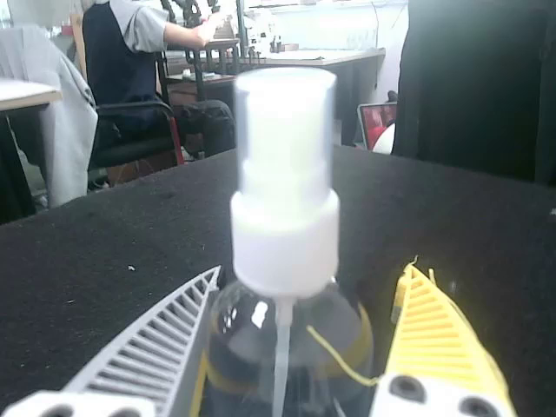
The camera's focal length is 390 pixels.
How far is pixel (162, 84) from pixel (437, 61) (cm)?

148.4

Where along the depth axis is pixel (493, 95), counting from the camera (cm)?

51.7

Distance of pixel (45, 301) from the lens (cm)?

24.3

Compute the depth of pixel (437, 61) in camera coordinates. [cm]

56.4

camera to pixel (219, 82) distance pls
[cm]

192.3

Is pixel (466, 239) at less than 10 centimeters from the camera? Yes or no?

no

